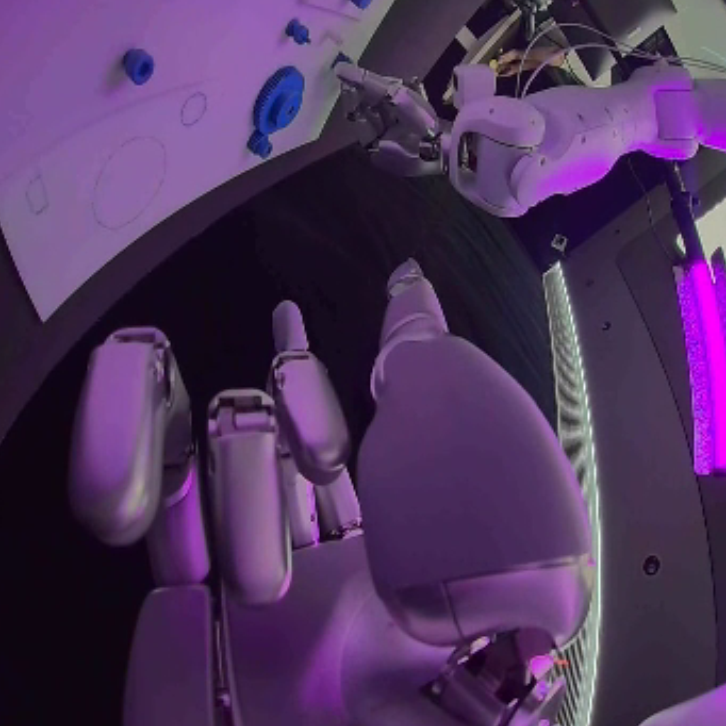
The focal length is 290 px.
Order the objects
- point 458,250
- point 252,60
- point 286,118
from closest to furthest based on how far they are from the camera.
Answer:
1. point 252,60
2. point 286,118
3. point 458,250

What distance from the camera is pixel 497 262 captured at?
1585 millimetres

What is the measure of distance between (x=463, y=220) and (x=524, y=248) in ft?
3.97

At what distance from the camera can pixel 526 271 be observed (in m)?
2.00

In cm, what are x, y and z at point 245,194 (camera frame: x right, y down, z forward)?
(-16.4, -19.0, 35.9)

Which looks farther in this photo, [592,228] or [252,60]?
[592,228]

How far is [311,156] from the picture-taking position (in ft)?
1.52

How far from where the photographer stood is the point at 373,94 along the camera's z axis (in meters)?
0.27

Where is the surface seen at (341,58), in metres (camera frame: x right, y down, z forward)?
(-0.026, -0.283, 0.263)

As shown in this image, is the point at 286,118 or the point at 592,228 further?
the point at 592,228

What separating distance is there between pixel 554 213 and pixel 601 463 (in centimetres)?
172.8

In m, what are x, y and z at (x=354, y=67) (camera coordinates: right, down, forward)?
(-0.011, -0.271, 0.262)

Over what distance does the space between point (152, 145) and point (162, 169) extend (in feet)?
0.09

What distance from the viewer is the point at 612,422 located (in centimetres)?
114.4

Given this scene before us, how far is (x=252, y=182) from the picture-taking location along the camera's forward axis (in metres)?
0.35

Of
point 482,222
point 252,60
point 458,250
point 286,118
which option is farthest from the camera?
point 482,222

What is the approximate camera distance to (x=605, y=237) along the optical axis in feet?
5.60

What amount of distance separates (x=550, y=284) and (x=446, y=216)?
150.2 cm

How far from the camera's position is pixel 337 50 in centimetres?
25.3

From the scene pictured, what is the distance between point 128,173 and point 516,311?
5.801ft

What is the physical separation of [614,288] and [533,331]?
66.5cm

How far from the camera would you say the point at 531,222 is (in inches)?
84.06
